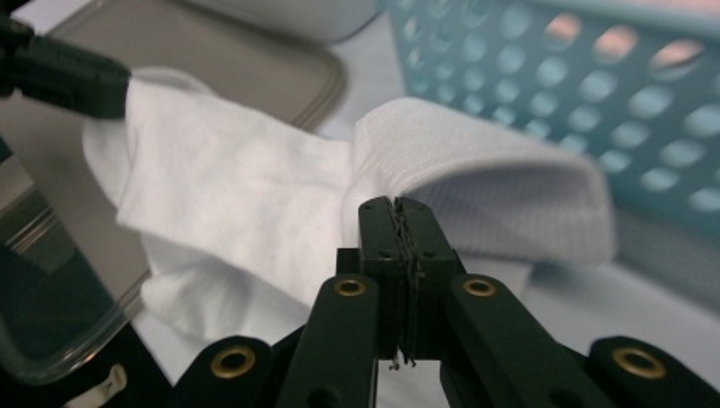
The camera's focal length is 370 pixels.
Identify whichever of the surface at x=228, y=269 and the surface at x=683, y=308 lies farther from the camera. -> The surface at x=228, y=269
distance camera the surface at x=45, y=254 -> Approx. 20 centimeters
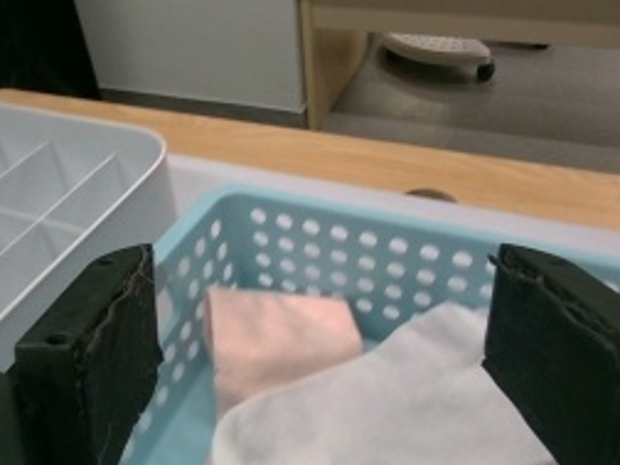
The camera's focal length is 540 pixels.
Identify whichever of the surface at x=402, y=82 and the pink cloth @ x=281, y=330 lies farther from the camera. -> The surface at x=402, y=82
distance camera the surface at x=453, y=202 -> Approx. 43 centimeters
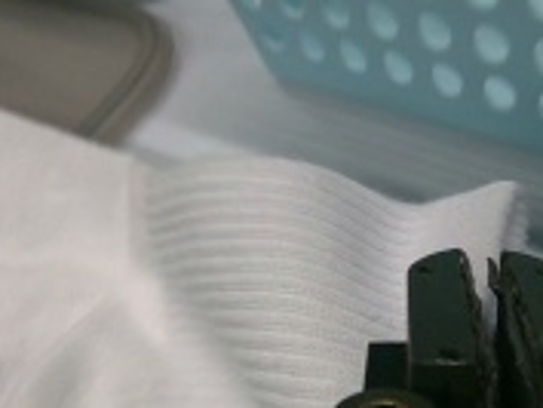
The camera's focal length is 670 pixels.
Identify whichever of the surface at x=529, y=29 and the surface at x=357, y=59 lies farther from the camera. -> The surface at x=357, y=59
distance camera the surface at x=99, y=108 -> Approx. 24 centimeters
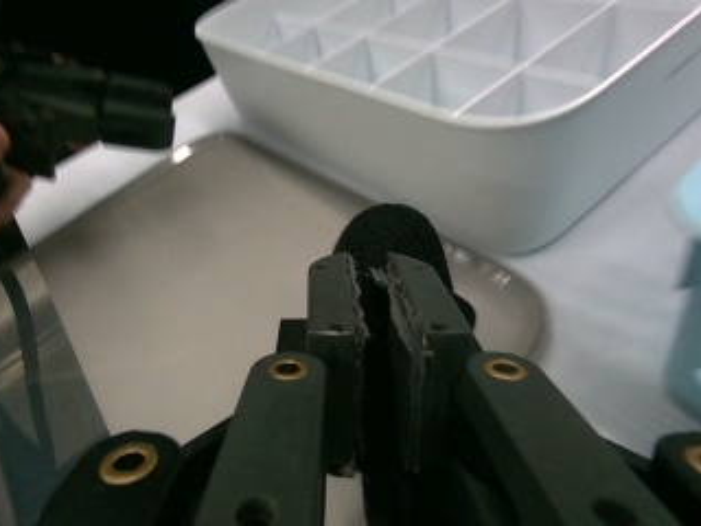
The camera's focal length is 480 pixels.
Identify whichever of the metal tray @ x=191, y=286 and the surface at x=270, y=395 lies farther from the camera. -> The metal tray @ x=191, y=286
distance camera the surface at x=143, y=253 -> Approx. 30 centimeters
